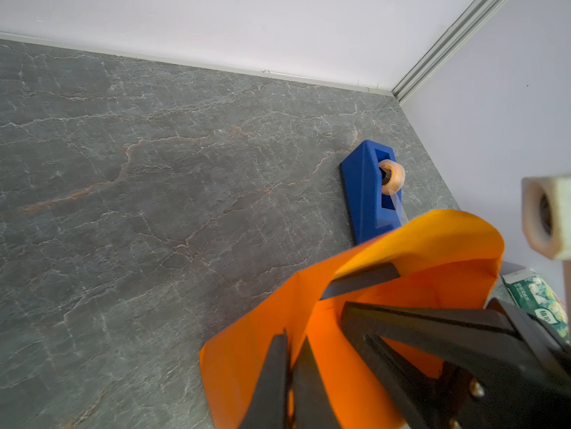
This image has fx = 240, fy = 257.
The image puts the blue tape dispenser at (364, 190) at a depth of 13.8 in.
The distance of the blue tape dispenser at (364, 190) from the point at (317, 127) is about 5.9 in.
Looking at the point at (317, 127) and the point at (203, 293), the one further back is the point at (317, 127).
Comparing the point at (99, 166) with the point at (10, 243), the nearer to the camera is the point at (10, 243).
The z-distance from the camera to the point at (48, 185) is 8.7 in.
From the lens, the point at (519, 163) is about 20.1 in away.
